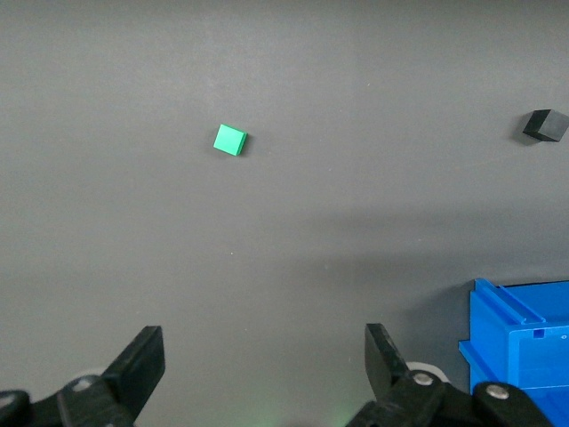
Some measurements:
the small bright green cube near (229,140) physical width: 0.04 metres.
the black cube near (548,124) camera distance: 0.47 metres.
